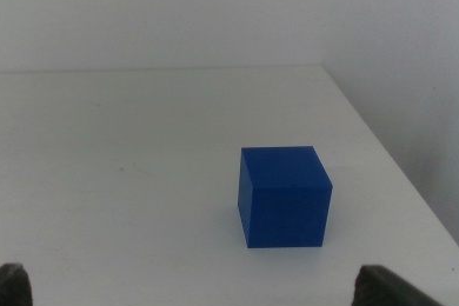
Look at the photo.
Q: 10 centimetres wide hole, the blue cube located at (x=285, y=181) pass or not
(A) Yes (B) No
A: A
